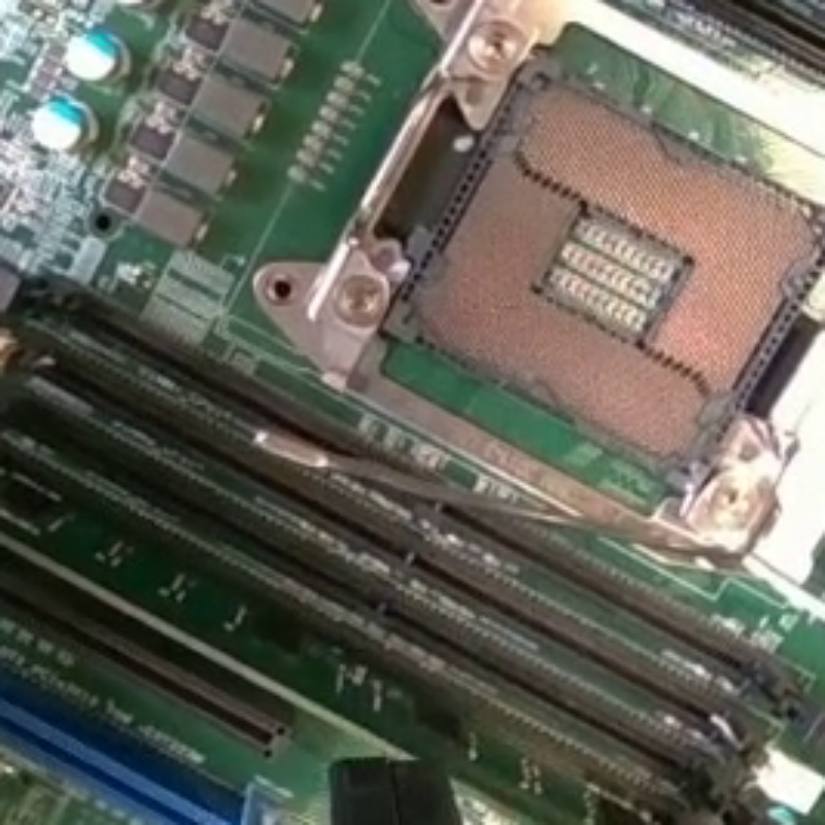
Find the motherboard. Give the pixel, then the depth in cm. (44,41), 20.8 cm
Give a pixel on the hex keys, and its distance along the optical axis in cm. The camera can't see the hex keys from here.
How wide must the gripper open to fit around the bare processor socket near (631,270)? A gripper closing on the bare processor socket near (631,270) needs an opening of about 5.8 cm.
